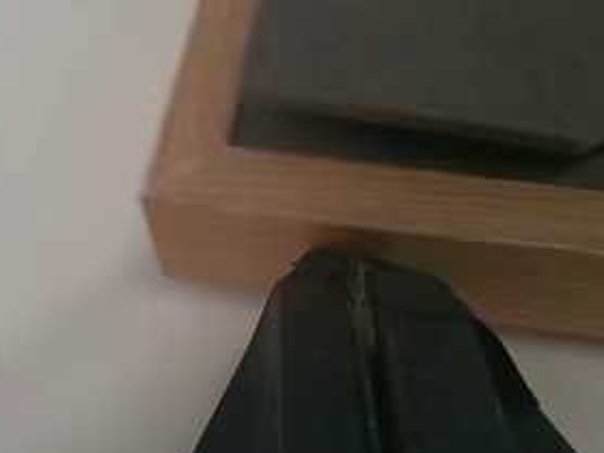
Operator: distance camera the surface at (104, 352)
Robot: 112 mm
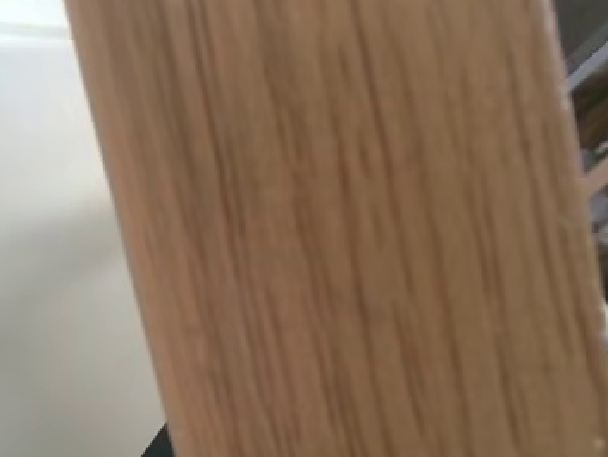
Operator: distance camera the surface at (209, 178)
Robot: 56 mm
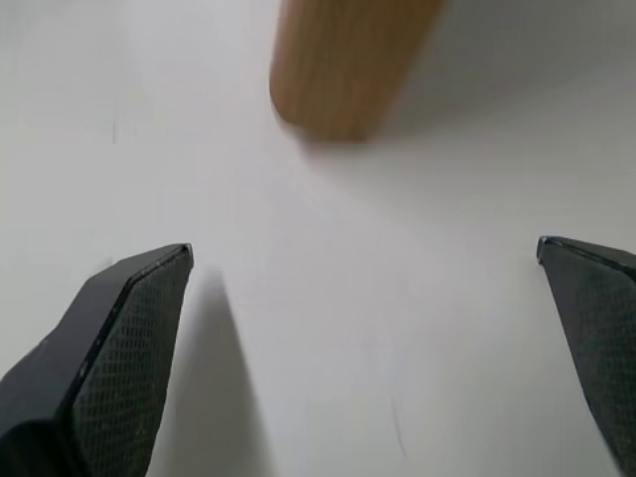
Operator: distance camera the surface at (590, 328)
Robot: 86 mm
